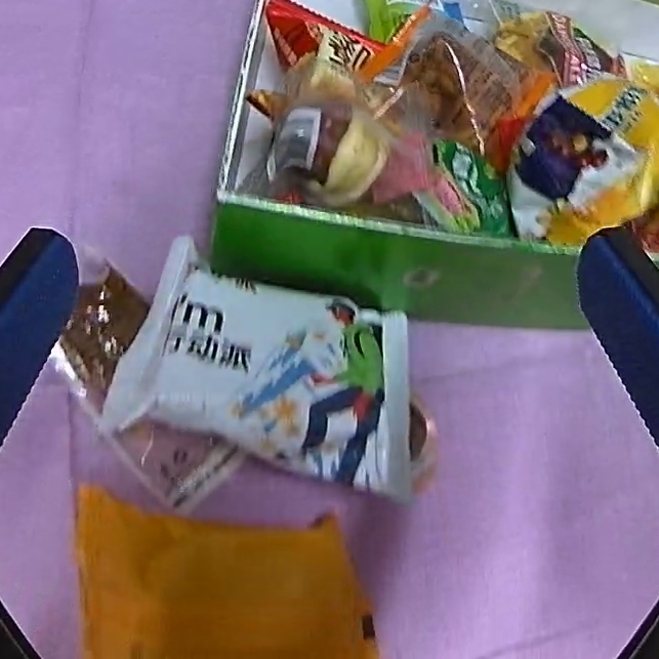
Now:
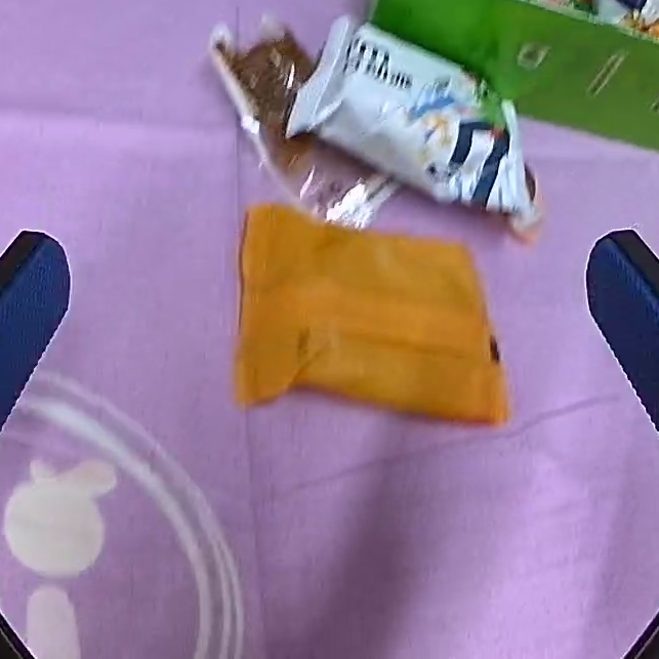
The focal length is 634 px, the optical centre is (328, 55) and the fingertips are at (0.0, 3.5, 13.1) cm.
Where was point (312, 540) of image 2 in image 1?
out of view
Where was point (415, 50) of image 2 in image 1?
[263, 294]
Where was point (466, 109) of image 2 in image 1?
[324, 378]
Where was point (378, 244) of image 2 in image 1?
[220, 543]
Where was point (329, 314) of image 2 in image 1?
[160, 631]
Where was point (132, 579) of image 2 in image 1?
out of view
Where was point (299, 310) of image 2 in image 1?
[129, 624]
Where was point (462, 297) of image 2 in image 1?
[321, 595]
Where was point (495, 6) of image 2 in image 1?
[365, 234]
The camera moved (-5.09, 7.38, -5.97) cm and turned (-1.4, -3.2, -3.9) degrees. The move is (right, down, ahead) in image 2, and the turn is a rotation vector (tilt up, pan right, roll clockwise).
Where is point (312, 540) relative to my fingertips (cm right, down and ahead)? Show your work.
Match in image 1: out of view, so can't triangulate
Estimated depth ≈ 15.1 cm
Right of the camera ≈ -0.5 cm
Down from the camera ≈ 14.7 cm
From the fingertips = (right, down, depth) − fingertips = (-0.5, 14.7, 15.1) − (0.0, 3.5, 13.1) = (-0.5, 11.2, 2.0) cm
Would closing now pinch that exact spot? no
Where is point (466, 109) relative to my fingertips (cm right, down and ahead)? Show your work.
Match in image 1: (324, 378)
Lens distortion: too large to triangulate
Estimated depth ≈ 24.0 cm
Right of the camera = (x − centre x) × depth ÷ focal length = (466 − 328) × 24.0 ÷ 634 = 5.2 cm
Down from the camera = (y − centre y) × depth ÷ focal length = (109 − 55) × 24.0 ÷ 634 = 2.0 cm
From the fingertips = (right, down, depth) − fingertips = (5.2, 2.0, 24.0) − (0.0, 3.5, 13.1) = (5.2, -1.5, 10.9) cm
Would closing now pinch that exact spot? no
